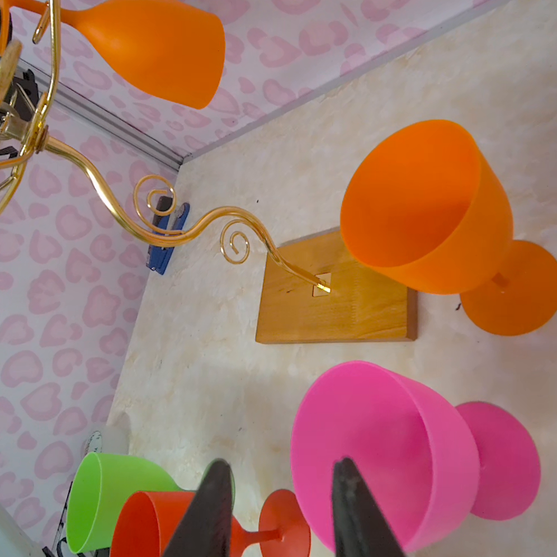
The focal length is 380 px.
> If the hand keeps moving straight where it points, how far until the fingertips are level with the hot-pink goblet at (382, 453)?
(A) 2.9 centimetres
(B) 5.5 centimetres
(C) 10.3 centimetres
(C)
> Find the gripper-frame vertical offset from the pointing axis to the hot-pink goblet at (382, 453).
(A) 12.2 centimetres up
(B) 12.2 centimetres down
(B)
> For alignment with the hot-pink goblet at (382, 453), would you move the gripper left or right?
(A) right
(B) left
(A)
